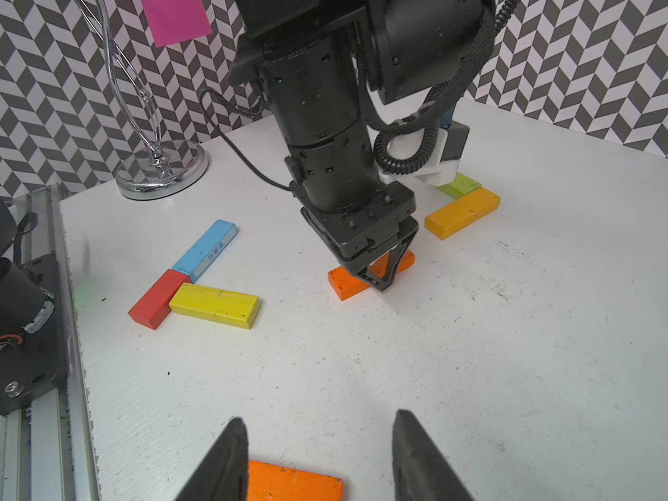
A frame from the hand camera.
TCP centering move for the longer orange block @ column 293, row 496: left: 6 millimetres, then down: 129 millimetres
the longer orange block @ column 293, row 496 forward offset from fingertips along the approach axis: 51 millimetres
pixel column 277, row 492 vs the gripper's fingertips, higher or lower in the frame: lower
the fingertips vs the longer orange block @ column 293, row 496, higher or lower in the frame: higher
